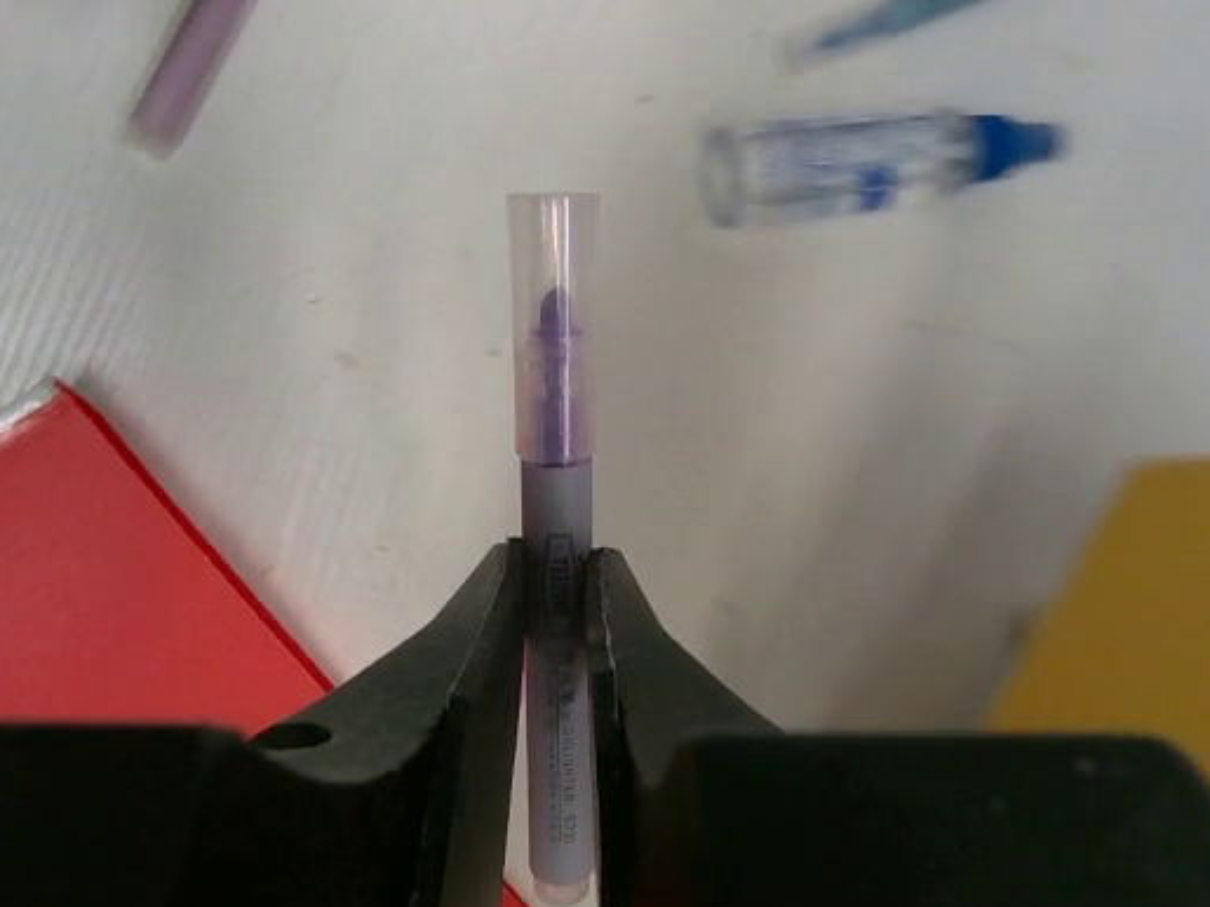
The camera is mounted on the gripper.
Prompt: If the purple pen at pixel column 170, row 99 were packed so it is in the same image column as the bottle at pixel column 781, row 170, would that mean pushing it left?
Response: No.

Prompt: In a frame centered on the purple pen at pixel column 170, row 99 with image x pointing right, is the x coordinate of the bottle at pixel column 781, row 170 negative or positive?
Response: Positive.

Prompt: In a top-bottom mirrored copy of this photo, which side shows the blue pen at pixel column 903, row 15, right or left?
Response: Right.

